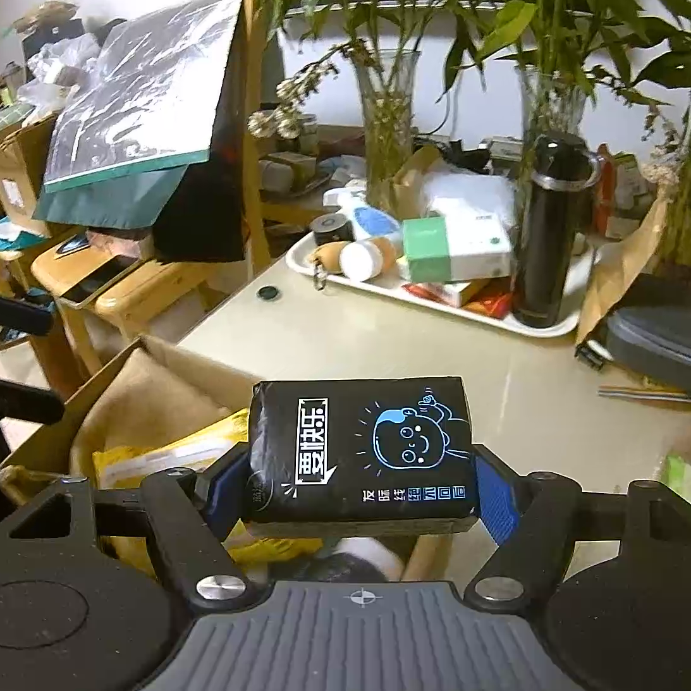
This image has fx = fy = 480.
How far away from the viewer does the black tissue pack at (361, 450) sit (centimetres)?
12.6 centimetres.
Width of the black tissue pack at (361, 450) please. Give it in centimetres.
6.1 centimetres.
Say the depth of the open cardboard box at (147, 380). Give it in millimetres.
310 millimetres.
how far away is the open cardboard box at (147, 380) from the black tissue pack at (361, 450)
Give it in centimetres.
23.8 centimetres.
